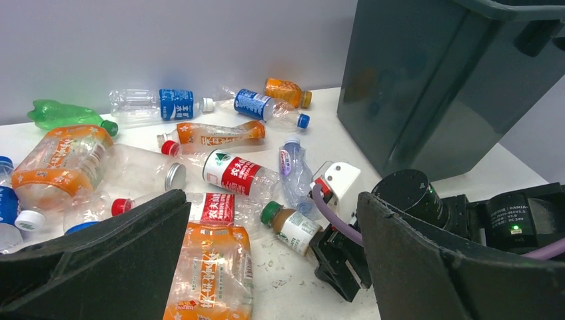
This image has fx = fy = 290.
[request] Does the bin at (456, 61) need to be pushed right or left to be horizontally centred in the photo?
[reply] left
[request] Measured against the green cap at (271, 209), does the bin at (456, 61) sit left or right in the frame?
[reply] right
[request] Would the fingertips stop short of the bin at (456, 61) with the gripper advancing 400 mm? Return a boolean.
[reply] false
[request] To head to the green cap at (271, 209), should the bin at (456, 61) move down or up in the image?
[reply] down
